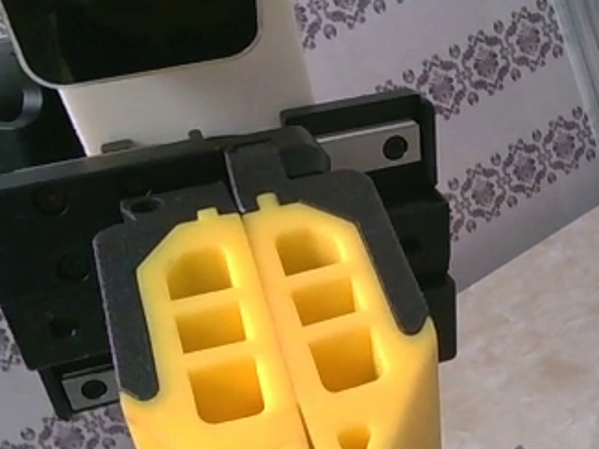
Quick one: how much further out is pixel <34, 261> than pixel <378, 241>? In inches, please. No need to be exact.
1 inch
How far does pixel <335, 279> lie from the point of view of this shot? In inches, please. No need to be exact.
5 inches
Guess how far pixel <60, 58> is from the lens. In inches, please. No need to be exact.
6 inches
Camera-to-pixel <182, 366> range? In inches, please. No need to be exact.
4 inches
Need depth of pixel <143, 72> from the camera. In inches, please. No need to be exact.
6 inches
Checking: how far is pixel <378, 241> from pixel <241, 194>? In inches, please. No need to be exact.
1 inch
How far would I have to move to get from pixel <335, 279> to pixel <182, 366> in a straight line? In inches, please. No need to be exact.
1 inch
